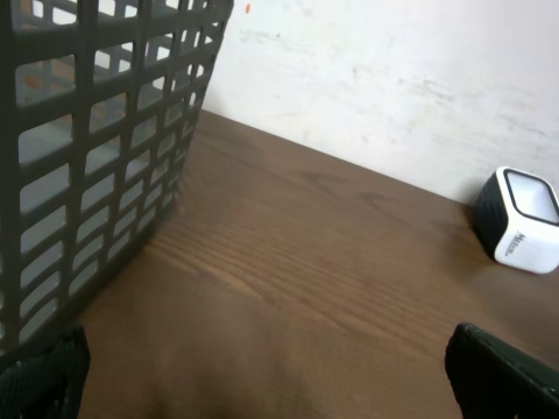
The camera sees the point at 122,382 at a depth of 237 mm.
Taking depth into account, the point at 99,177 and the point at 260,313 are 182 mm apart.
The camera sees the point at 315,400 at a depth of 268 mm.
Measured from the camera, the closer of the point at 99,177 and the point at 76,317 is the point at 99,177.
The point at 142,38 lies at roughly 167 mm from the camera.
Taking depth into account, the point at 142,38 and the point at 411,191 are 516 mm apart.
